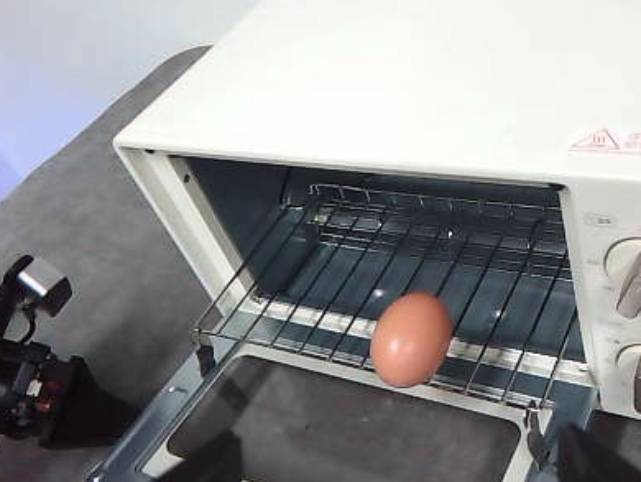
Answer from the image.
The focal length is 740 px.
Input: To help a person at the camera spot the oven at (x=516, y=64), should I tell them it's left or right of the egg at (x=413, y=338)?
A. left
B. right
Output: B
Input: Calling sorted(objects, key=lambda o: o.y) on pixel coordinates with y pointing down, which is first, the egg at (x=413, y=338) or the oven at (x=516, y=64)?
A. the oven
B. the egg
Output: A
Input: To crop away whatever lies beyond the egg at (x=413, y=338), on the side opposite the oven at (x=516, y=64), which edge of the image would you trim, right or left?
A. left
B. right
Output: A
